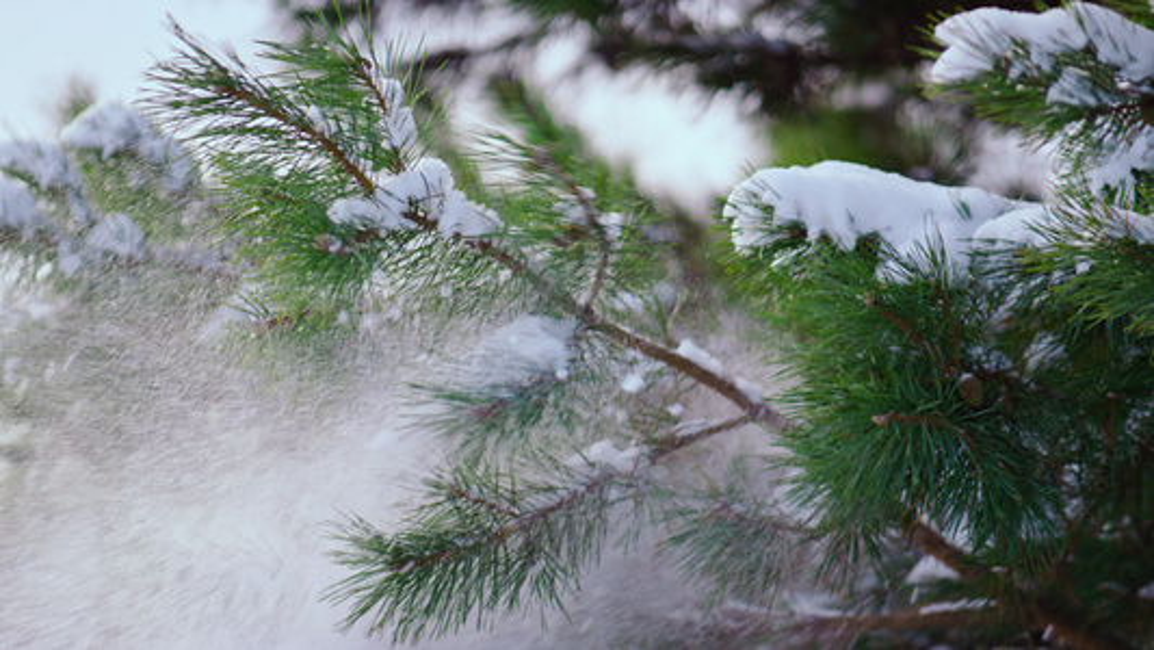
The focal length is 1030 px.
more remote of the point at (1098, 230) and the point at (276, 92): the point at (276, 92)
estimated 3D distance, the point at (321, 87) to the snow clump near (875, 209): 400 millimeters
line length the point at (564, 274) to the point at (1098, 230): 388 millimeters
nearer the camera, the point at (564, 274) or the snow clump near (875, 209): the snow clump near (875, 209)
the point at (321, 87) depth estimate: 735 millimeters
